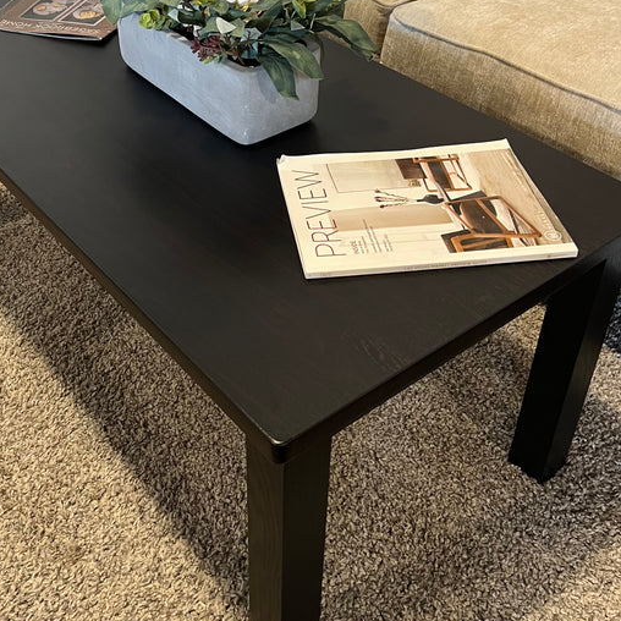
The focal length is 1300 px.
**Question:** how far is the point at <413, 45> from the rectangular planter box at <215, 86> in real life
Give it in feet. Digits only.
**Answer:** 1.5

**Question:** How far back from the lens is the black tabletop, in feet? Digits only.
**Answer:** 4.7

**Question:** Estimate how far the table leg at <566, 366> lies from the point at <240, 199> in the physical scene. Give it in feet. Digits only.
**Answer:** 1.4

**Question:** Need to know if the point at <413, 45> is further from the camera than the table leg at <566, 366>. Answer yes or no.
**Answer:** yes

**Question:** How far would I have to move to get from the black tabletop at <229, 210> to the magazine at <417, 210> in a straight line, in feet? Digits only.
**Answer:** 0.7

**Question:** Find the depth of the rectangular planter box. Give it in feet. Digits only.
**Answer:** 4.9

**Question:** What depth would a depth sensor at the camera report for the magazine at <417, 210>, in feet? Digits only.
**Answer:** 4.6

